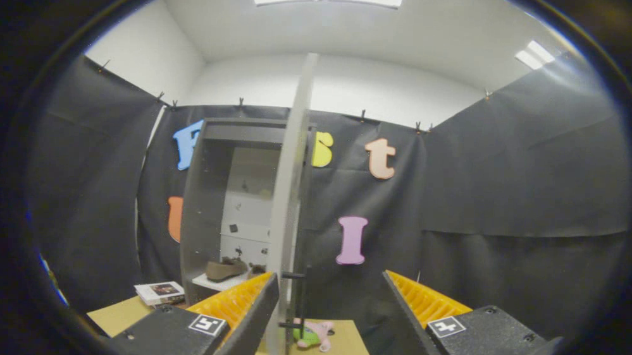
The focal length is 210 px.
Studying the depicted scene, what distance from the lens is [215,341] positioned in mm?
48

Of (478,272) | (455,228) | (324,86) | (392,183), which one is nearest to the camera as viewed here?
(478,272)

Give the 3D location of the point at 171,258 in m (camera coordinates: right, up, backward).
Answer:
(-0.797, -0.464, -0.841)

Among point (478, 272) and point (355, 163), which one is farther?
point (355, 163)

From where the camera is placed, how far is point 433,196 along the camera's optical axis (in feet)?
3.11

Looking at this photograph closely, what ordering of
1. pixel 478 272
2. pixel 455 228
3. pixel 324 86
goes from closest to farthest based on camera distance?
1. pixel 478 272
2. pixel 455 228
3. pixel 324 86

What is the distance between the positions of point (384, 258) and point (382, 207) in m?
0.30

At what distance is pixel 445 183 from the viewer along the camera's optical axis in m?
0.88

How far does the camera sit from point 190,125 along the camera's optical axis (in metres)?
1.10

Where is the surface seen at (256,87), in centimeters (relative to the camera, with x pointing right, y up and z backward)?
(-52.4, 91.9, -161.4)

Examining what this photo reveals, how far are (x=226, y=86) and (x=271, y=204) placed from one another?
1.55 meters

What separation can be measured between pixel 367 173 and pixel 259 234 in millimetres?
617

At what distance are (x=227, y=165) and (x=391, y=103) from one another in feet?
4.35

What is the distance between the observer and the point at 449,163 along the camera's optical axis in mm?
877

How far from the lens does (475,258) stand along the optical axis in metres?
0.60

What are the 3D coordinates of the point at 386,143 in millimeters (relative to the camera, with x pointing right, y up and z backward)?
(374, 217, -1064)

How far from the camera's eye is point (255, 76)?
1.66 m

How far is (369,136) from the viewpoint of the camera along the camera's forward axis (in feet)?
3.54

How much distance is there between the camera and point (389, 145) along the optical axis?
106.6cm

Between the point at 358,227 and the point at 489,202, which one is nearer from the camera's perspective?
the point at 489,202

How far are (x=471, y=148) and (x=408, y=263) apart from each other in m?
0.73

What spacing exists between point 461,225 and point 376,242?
1.405 ft
